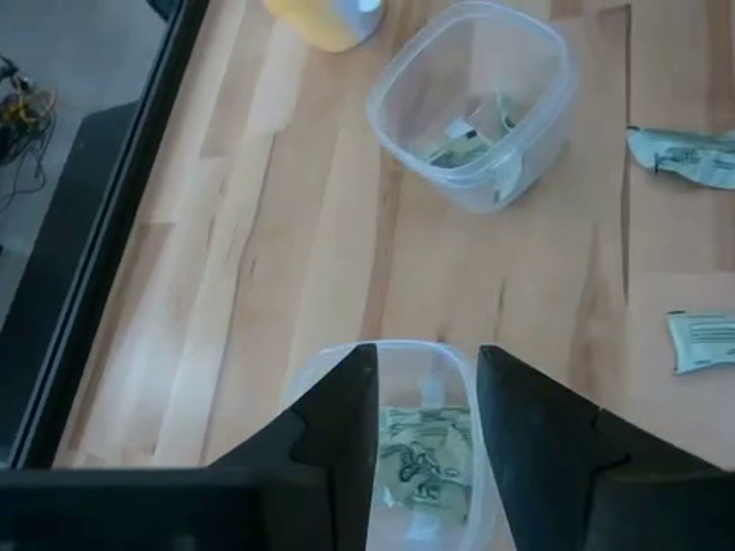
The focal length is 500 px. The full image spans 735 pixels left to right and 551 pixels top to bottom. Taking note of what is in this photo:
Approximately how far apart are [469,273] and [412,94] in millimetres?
106

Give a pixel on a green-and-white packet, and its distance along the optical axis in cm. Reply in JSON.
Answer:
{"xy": [424, 461], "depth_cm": 21.0}

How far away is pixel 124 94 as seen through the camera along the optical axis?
89.88 inches

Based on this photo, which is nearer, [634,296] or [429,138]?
[634,296]

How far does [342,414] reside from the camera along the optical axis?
7.3 cm

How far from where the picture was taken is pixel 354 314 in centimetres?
27.6

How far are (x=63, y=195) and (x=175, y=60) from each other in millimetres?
2151

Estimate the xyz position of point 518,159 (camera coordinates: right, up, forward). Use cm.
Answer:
(6.9, 5.3, 22.5)

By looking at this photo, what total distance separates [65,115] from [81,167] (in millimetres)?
456

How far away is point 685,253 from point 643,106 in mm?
80

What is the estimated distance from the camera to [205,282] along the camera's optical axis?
0.34m

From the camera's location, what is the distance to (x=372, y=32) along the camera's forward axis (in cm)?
34.8

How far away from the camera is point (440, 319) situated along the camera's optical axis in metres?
0.25

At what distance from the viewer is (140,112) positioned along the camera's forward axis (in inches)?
16.90

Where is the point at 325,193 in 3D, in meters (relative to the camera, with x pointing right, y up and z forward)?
(-0.026, 0.052, 0.317)

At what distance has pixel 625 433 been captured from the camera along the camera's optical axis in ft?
0.21

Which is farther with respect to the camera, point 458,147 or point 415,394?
point 458,147

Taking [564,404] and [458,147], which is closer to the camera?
[564,404]
